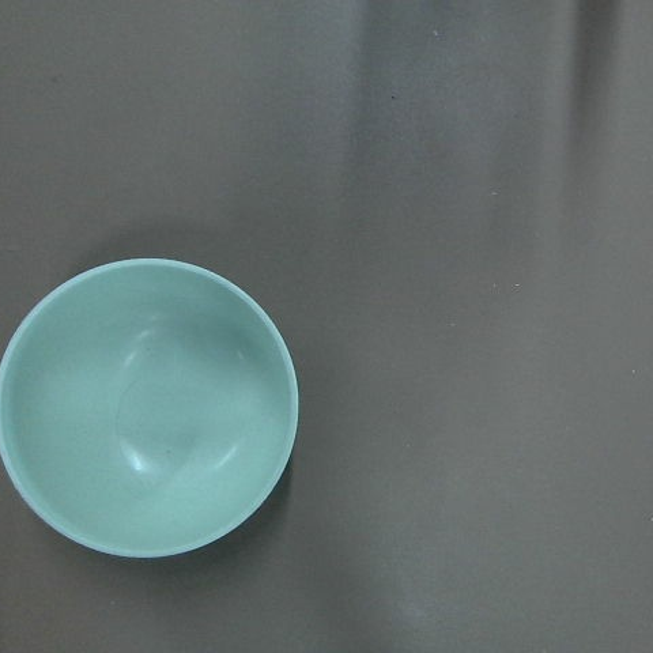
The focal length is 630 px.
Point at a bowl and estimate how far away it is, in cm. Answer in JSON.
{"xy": [146, 397], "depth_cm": 33.2}
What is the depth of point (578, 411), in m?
0.354
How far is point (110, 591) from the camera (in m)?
0.334
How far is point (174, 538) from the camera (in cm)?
29.5
